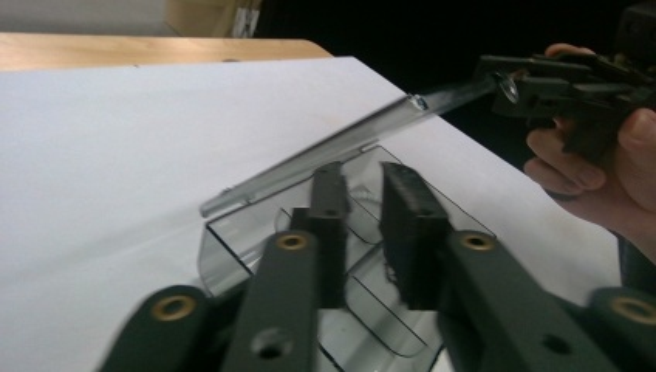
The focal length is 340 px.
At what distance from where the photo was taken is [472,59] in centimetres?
93.7

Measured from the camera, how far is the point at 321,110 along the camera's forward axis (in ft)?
1.320

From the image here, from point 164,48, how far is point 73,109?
0.663 ft

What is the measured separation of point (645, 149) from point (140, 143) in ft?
1.114

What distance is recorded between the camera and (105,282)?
0.551 ft

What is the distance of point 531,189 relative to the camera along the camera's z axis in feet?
1.552

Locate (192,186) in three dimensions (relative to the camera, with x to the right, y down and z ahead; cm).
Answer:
(-9.5, 0.1, 23.7)

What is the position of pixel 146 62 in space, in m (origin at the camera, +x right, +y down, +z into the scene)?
(-0.203, -0.138, 0.376)

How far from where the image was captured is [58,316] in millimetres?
150

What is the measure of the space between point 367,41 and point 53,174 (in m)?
1.091

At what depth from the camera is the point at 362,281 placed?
0.760 feet

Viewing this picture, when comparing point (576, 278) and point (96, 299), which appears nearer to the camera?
point (96, 299)

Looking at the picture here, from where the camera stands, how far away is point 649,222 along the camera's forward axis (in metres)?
0.250

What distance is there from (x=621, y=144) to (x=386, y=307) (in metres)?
0.184

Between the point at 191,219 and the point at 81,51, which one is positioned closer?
the point at 191,219

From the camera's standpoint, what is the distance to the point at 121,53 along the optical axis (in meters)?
0.370

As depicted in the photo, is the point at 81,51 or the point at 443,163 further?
the point at 443,163

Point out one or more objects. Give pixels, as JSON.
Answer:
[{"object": "transparent lid", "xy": [333, 152]}]
